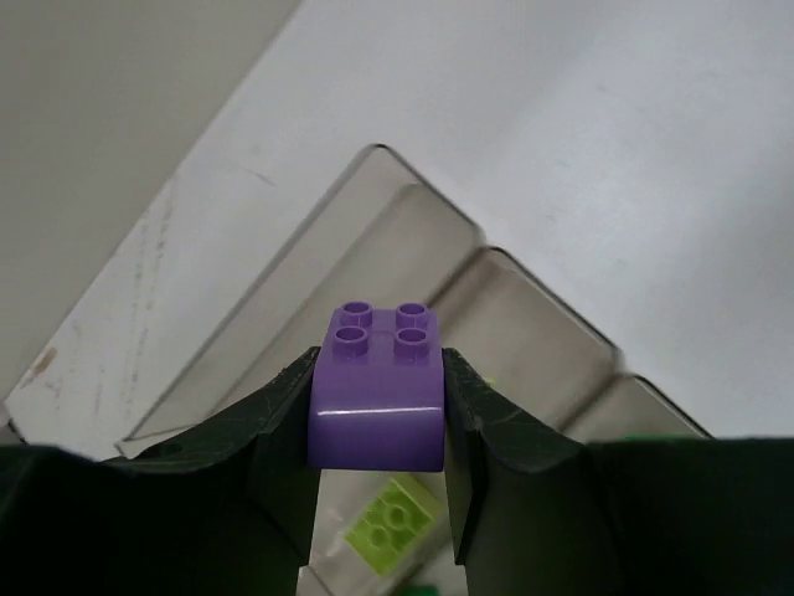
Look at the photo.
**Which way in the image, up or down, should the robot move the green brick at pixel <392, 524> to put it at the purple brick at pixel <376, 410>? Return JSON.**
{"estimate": "up"}

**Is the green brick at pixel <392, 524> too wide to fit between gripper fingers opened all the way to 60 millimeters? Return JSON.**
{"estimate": false}

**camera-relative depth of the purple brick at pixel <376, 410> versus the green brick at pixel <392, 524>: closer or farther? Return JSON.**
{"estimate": "closer"}

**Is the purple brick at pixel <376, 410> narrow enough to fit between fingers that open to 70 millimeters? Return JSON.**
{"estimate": true}

